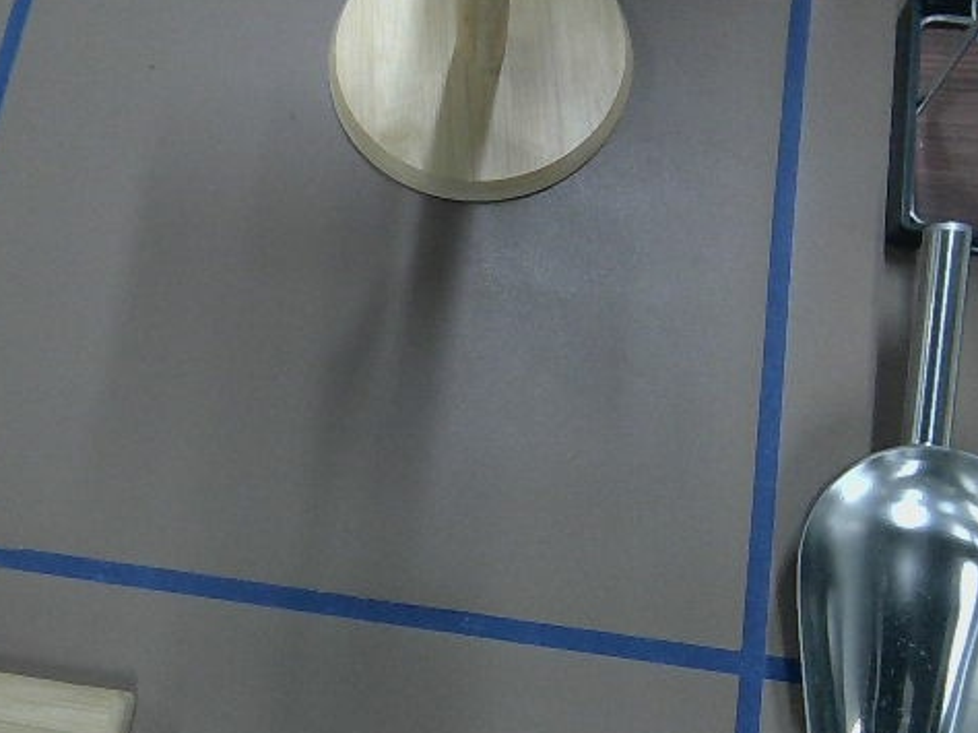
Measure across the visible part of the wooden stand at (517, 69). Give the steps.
Physical size ≈ 14.7 cm
Opposite edges: (331, 69), (630, 69)
Size in pixels = 630 - 331 = 299 px
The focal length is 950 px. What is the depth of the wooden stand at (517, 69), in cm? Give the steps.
Distance from the camera = focal length × physical size / size in pixels = 950 × 14.7 / 299 = 46.7 cm
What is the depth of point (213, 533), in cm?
43.0
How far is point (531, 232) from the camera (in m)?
0.461
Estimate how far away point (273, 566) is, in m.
0.426
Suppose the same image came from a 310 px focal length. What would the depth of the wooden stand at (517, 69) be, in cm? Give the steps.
Distance from the camera = focal length × physical size / size in pixels = 310 × 14.7 / 299 = 15.2 cm
